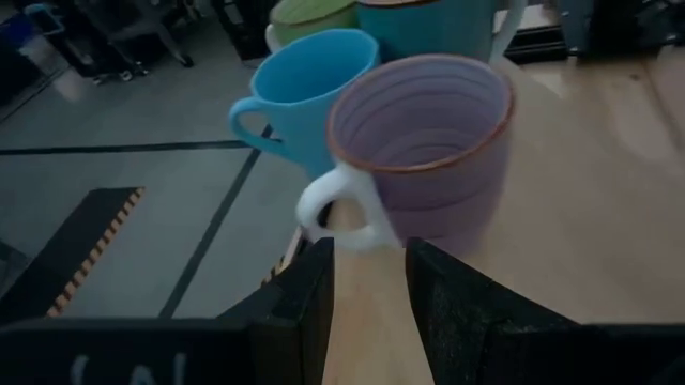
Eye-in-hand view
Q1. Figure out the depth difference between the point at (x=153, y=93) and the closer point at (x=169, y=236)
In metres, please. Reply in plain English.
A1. Approximately 1.16m.

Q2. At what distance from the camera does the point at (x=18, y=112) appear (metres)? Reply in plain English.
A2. Looks like 3.49m.

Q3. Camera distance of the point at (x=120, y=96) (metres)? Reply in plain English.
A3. Roughly 3.04m from the viewpoint.

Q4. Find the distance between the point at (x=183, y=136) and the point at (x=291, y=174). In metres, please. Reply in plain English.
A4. I'd say 1.01m.

